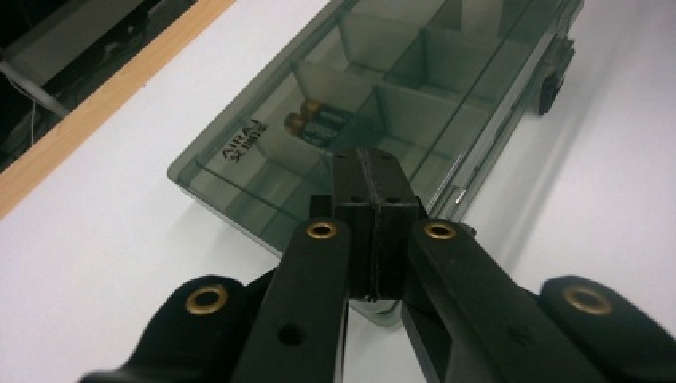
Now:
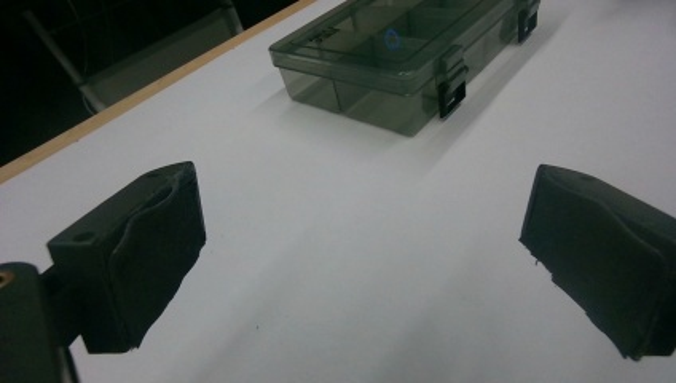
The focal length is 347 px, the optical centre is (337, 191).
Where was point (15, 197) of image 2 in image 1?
out of view
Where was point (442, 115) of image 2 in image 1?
hidden
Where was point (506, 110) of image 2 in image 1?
[531, 276]
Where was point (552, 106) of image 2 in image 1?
[600, 270]
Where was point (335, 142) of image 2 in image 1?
hidden
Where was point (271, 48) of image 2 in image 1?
[170, 176]
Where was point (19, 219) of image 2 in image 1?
out of view
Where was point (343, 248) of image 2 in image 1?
out of view
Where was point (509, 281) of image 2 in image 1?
out of view
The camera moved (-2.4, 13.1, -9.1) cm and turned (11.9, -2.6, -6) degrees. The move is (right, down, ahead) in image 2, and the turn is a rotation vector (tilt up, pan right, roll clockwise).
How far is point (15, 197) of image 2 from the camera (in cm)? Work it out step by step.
Same point in image 1: out of view, so can't triangulate
Depth ~ 28.6 cm
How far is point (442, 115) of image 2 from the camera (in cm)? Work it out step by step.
Same point in image 1: hidden, so can't triangulate
Depth ~ 22.9 cm
